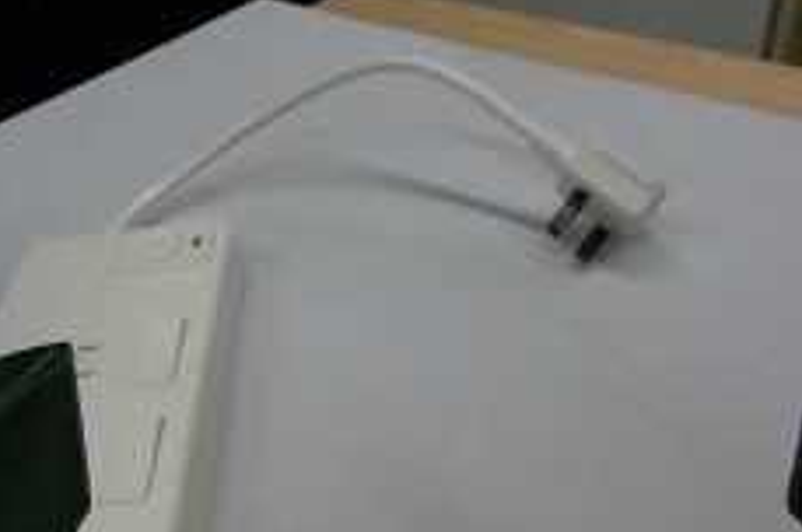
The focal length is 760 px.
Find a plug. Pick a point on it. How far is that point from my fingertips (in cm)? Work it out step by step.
Where the fingertips would meet: at (430, 362), depth ≈ 11.2 cm
Plug: at (611, 187), depth ≈ 27.1 cm
Ahead = object depth - fingertip depth = 27.1 - 11.2 = 15.9 cm
Right of the fingertips ≈ 7.7 cm
Down from the fingertips ≈ -5.3 cm
Total distance = sqrt(ahead^2 + right^2 + down^2) = sqrt(15.9^2 + 7.7^2 + (-5.3)^2) = 18.4 cm
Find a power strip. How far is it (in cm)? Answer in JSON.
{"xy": [131, 292], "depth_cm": 27.4}
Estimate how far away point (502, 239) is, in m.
0.31
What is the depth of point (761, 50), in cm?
130.9
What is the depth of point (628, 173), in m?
0.27
